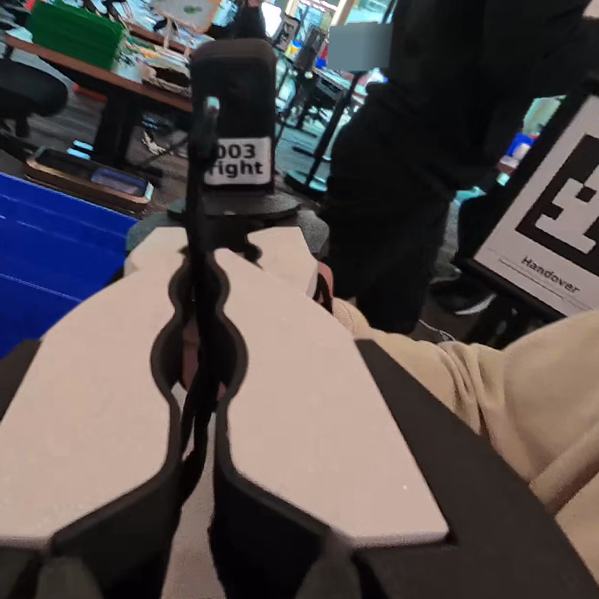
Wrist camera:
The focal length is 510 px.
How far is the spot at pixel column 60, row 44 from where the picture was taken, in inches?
59.9 inches
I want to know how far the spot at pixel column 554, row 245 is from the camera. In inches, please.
31.8 inches
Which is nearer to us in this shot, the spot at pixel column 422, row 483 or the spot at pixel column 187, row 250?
The spot at pixel column 422, row 483
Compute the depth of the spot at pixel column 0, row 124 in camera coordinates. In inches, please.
78.9 inches
